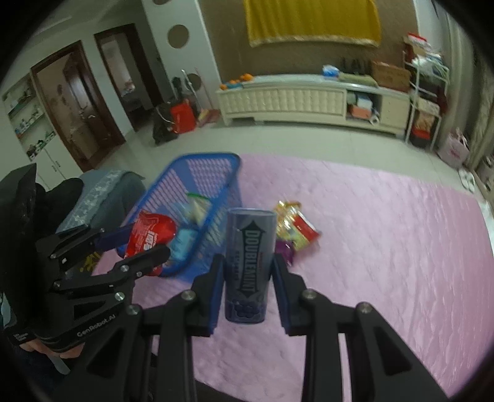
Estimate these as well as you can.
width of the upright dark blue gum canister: 3 cm.
